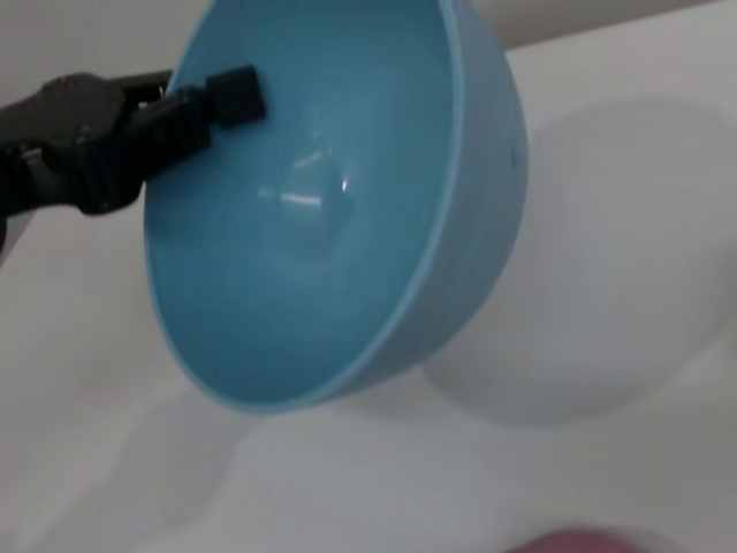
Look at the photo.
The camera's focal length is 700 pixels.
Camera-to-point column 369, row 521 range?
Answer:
12.7 inches
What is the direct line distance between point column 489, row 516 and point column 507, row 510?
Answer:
0.4 inches
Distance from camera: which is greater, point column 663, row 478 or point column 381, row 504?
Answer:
Point column 381, row 504
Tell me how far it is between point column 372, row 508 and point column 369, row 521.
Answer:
0.3 inches
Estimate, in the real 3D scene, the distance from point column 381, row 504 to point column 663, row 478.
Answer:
4.9 inches
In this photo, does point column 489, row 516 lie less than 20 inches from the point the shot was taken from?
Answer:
Yep
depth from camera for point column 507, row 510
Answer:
11.2 inches
